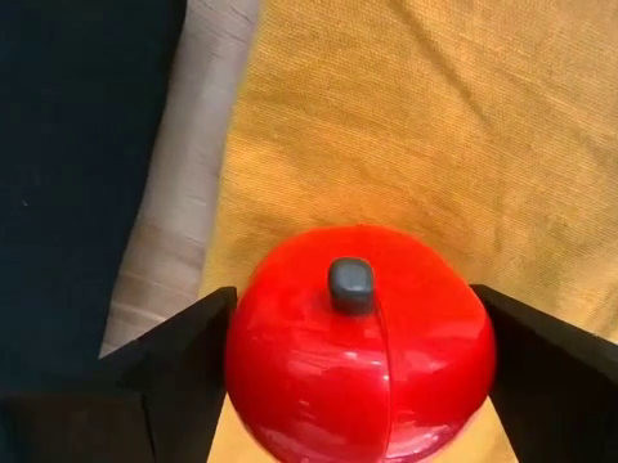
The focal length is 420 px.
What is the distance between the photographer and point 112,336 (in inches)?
5.59

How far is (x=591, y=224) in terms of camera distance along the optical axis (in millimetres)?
104

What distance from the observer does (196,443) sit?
0.08 metres

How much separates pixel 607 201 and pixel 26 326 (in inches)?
6.47

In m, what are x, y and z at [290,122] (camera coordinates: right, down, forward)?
(-0.004, -0.025, 0.097)

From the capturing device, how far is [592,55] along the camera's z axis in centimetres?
8.8

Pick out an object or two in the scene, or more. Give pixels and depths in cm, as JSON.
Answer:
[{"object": "larger red fruit", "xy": [362, 347], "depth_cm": 7.4}]

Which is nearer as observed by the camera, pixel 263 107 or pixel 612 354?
pixel 612 354

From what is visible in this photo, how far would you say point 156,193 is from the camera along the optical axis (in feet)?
0.38

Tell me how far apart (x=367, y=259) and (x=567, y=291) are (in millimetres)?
64

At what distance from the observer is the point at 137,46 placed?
0.301 feet

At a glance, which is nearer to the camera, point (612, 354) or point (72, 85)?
point (612, 354)

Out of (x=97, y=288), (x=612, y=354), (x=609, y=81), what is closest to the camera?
(x=612, y=354)

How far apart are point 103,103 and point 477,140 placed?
8.7cm

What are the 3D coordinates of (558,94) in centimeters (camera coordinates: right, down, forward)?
(5.6, -3.1, 9.2)

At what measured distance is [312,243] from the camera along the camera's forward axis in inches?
3.64

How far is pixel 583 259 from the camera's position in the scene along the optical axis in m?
0.11

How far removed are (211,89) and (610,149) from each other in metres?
0.10
